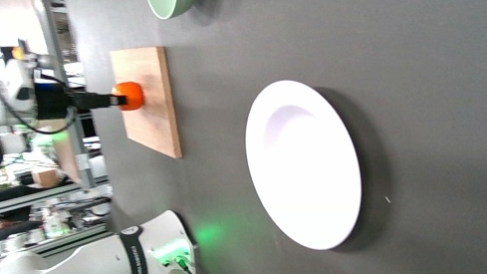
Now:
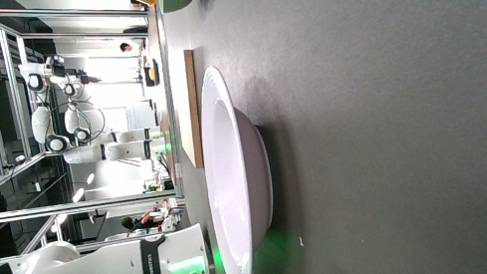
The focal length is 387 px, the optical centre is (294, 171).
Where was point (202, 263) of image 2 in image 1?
[185, 245]
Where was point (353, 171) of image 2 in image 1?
[455, 151]
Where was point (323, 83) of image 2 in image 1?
[425, 101]
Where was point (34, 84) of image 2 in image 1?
out of view
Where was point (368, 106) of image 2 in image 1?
[474, 117]
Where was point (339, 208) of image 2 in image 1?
[438, 173]
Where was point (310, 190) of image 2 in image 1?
[402, 165]
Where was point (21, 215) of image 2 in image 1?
out of view
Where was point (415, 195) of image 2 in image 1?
out of view
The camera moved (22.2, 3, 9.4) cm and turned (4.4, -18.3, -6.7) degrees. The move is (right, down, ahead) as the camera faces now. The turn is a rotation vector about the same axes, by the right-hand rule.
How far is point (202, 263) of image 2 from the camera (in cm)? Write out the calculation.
Same point in image 1: (185, 245)
Lens distortion: small
Corrected for the turn = (185, 245) rotated by (-4.4, 18.3, 6.7) degrees = (301, 267)
Shift in x = 301 - 202 = 99 px
Pixels from centre = 301 - 294 = 7 px
Depth = (focal length * move right - pixels from centre * move ahead) / shift = (387 * 22.2 - 7 * 9.4) / 99 = (8591.4 - 65.8) / 99 = 8525.6 / 99 = 86.1 cm
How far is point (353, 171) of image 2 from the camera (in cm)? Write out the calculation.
Same point in image 1: (455, 151)
Lens distortion: small
Corrected for the turn = (455, 151) rotated by (-4.4, 18.3, 6.7) degrees = (629, 211)
Shift in x = 629 - 353 = 276 px
Pixels from centre = 629 - 294 = 335 px
Depth = (focal length * move right - pixels from centre * move ahead) / shift = (387 * 22.2 - 335 * 9.4) / 276 = (8591.4 - 3149) / 276 = 5442.4 / 276 = 19.7 cm
